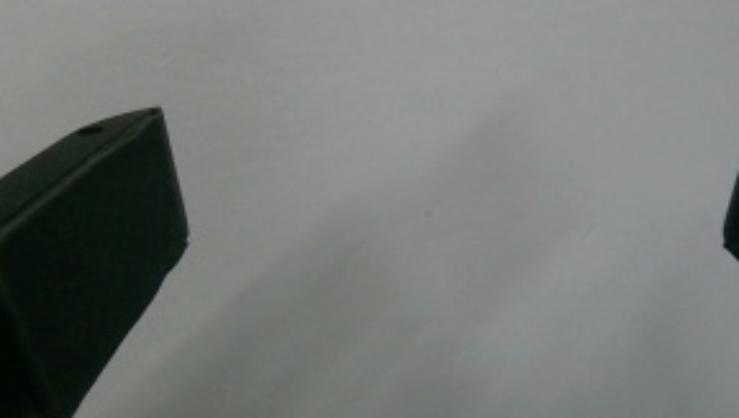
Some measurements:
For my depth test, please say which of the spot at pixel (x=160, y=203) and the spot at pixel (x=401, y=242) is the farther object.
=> the spot at pixel (x=401, y=242)
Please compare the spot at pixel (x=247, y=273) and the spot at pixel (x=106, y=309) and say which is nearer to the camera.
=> the spot at pixel (x=106, y=309)
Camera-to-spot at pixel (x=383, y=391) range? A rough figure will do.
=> about 5 inches
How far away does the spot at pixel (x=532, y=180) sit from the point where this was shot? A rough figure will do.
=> about 6 inches
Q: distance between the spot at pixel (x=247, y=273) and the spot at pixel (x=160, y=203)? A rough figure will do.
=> about 2 inches
